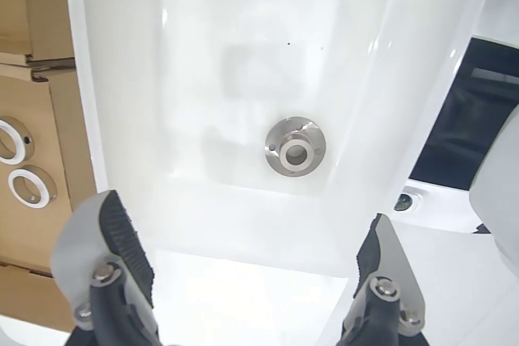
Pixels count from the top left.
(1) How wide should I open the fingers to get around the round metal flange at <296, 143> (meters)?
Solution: Approximately 0.055 m.
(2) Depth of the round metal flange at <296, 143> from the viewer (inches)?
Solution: Approximately 8.5 in.
